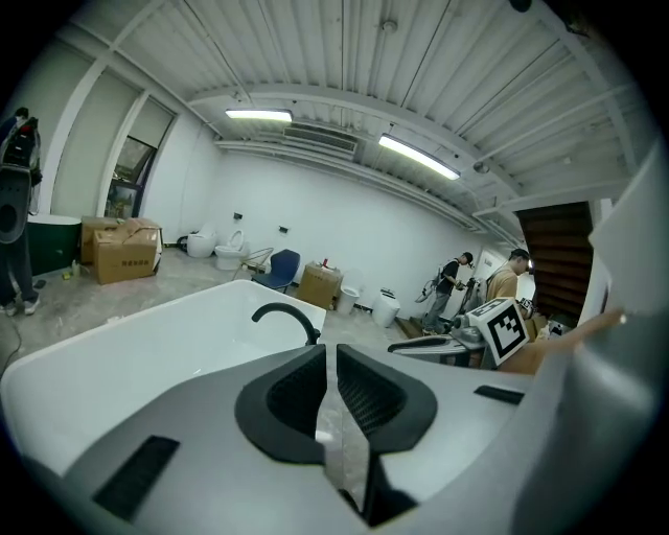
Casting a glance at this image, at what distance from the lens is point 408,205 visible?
2945 mm

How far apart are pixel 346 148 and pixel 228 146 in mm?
2655

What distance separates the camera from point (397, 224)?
3.01m

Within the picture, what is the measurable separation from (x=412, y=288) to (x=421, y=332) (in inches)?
37.22

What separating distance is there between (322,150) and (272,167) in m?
1.26

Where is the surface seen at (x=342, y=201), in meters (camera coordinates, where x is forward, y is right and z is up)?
(2.991, 0.248, 1.342)

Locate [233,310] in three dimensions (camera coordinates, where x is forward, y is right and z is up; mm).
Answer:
(1041, -708, -313)

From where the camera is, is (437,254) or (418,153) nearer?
(418,153)

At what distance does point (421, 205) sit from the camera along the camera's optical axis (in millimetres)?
2832

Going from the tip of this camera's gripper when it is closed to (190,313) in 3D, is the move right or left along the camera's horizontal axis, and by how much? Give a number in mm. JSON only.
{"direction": "left", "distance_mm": 763}

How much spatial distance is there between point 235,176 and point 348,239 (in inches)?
116.73

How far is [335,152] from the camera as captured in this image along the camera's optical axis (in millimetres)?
2331

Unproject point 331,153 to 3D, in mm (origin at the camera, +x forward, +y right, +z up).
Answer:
(2357, 35, 1983)

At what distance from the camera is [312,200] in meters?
3.01

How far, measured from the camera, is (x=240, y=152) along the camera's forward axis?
112.50 inches

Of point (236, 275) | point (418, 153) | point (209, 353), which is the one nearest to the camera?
point (209, 353)

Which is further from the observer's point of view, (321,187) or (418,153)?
(321,187)

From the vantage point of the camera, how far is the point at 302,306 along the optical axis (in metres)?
1.15

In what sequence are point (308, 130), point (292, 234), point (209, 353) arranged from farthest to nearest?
1. point (292, 234)
2. point (308, 130)
3. point (209, 353)

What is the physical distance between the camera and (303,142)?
7.680 ft

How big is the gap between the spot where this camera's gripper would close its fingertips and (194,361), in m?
1.07

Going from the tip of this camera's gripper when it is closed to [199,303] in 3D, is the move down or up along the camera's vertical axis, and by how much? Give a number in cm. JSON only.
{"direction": "down", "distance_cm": 14.7}

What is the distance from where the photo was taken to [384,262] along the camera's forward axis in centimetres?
312.4

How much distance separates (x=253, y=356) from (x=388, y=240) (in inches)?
116.28

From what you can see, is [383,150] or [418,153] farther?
[383,150]

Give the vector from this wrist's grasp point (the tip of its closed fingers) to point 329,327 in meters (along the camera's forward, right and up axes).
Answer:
(2.046, -0.009, -0.786)

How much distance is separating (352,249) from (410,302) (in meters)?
1.73
